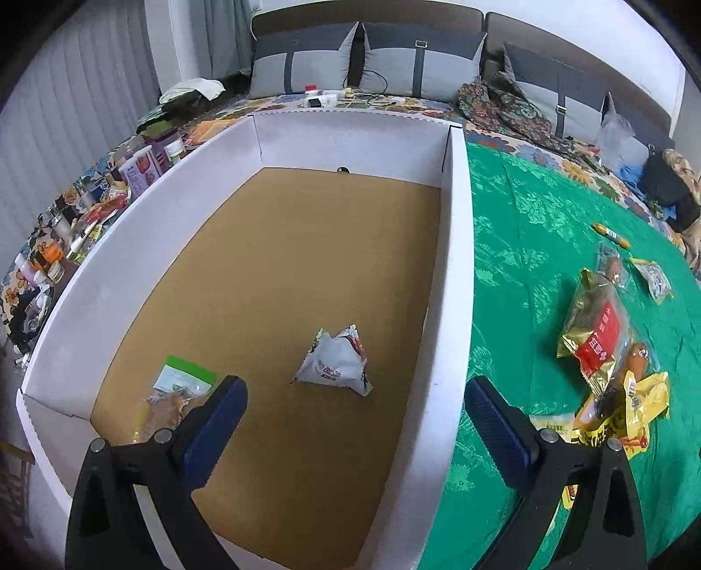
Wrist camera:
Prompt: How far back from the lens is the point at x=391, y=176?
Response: 0.355 meters

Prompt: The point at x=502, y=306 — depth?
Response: 0.234 meters

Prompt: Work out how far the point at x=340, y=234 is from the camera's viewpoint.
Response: 0.288 meters

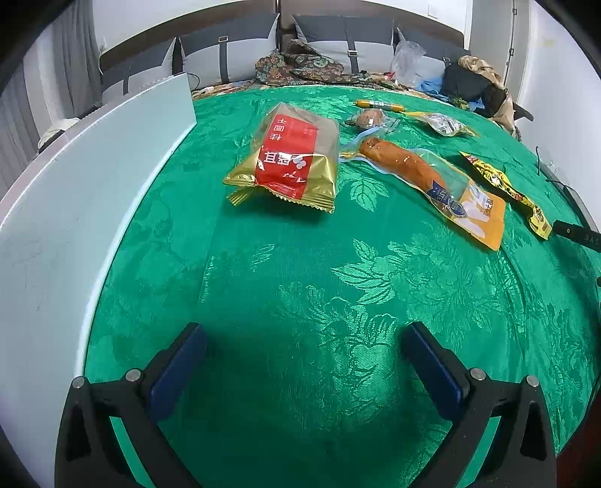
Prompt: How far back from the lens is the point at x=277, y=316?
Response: 0.121 meters

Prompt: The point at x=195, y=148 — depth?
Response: 0.251 meters

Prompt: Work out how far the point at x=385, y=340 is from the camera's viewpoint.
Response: 0.111 meters

